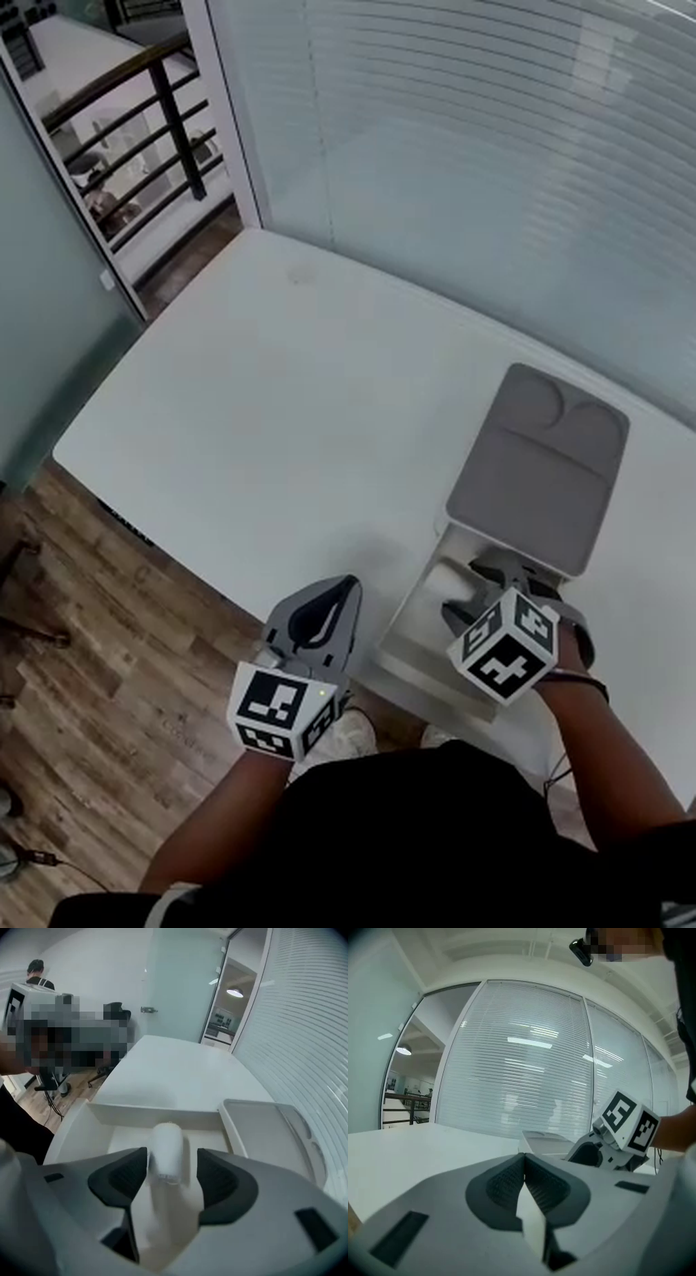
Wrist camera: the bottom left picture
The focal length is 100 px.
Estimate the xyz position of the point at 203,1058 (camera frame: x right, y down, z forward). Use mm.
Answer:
(140, -206, 450)

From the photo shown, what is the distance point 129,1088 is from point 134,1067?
98 millimetres

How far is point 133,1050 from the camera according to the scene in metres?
0.371

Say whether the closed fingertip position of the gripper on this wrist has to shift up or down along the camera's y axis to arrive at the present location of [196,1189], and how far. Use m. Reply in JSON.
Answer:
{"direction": "down", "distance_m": 0.070}

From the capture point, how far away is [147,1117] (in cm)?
14.8

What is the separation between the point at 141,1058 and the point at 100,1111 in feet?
0.859

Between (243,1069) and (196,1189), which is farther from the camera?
(243,1069)

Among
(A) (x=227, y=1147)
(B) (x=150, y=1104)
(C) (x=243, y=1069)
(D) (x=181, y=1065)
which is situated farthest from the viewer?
(C) (x=243, y=1069)

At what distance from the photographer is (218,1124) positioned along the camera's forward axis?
168mm

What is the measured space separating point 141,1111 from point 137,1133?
4.7 cm

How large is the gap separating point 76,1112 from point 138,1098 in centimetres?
12.4

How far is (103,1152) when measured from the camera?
126mm

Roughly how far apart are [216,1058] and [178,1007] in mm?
1165

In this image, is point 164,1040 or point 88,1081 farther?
point 88,1081

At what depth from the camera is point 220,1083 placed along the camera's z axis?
32.2cm

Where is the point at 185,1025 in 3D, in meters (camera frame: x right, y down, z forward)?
(0.165, -1.075, 1.250)

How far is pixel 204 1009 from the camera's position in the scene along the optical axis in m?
1.065

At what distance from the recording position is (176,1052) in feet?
1.412

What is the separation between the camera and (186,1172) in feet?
0.424

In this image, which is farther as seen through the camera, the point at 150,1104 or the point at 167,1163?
the point at 150,1104

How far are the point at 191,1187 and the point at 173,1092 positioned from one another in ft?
0.628

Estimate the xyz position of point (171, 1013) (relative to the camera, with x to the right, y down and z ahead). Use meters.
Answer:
(-0.034, -1.189, 1.111)

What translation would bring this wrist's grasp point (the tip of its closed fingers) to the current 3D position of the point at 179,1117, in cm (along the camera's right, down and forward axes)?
(1.8, -2.8, 4.1)

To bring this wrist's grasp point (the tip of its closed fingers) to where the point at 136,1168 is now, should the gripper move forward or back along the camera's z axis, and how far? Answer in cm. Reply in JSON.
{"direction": "back", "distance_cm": 3.2}

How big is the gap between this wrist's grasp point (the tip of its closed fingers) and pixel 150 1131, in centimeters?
6.5

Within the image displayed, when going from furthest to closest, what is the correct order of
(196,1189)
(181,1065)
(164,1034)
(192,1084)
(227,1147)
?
1. (164,1034)
2. (181,1065)
3. (192,1084)
4. (227,1147)
5. (196,1189)

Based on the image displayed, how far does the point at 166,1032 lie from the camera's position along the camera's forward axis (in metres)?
1.312
